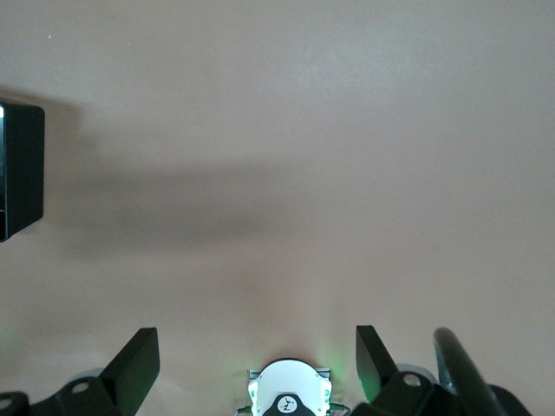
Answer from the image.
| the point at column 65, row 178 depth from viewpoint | 25.7 inches |
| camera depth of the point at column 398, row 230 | 25.7 inches |
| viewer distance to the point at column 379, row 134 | 23.8 inches |
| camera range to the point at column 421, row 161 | 24.2 inches |
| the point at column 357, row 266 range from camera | 26.7 inches |
